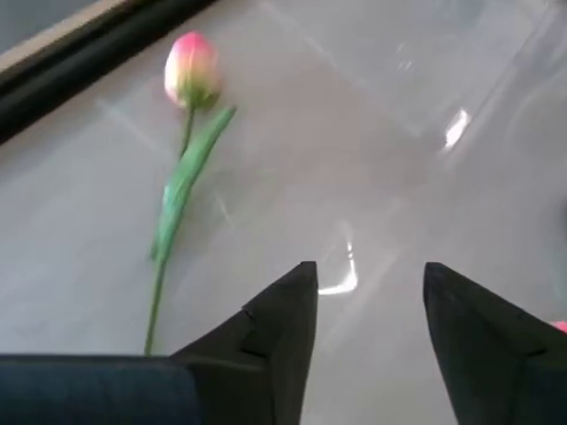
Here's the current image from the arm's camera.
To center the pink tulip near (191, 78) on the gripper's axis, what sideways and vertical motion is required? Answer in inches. 3.8 in left, 2.2 in up
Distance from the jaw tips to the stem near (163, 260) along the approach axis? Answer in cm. 9.2 cm
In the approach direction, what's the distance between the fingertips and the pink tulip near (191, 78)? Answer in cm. 13.7 cm
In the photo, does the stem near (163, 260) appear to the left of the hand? Yep
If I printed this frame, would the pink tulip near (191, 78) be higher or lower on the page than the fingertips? Higher
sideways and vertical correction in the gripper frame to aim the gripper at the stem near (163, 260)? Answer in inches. 4.2 in left, 1.6 in down
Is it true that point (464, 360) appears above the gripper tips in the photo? Nope
